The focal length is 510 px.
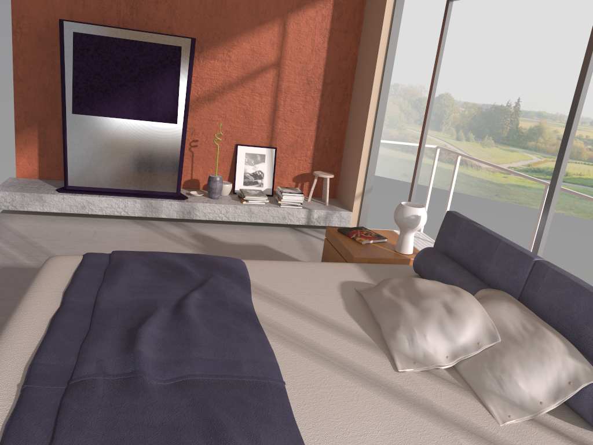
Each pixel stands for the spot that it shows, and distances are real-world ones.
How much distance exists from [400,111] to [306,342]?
68.7 feet

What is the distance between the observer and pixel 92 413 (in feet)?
5.14

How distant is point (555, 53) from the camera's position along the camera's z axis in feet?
62.6

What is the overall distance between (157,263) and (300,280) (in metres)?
0.78

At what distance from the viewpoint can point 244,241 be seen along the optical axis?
510 centimetres

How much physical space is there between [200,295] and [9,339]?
2.64ft

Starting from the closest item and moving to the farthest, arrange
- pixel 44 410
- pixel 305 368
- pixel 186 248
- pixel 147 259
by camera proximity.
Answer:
pixel 44 410 < pixel 305 368 < pixel 147 259 < pixel 186 248

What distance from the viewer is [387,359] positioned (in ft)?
7.06

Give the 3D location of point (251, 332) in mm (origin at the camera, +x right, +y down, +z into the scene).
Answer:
(-194, 470, 2190)

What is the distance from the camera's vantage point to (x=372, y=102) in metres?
5.33

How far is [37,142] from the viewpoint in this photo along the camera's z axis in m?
5.23

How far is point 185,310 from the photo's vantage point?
2200mm

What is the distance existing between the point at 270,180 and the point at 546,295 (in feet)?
12.7

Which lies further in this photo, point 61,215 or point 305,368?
point 61,215

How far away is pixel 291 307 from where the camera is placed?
8.22ft

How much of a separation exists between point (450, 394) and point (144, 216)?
13.7 feet

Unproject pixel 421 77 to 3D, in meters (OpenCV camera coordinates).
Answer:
(5.18, -6.03, 21.33)

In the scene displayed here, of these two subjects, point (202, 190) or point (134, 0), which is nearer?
point (134, 0)

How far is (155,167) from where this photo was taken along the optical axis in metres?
5.12

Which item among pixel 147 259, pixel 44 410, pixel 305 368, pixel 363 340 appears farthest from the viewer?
pixel 147 259

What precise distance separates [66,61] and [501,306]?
14.0ft

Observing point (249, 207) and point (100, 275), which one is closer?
point (100, 275)

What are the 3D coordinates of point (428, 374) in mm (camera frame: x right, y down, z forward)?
(533, 615, 2078)
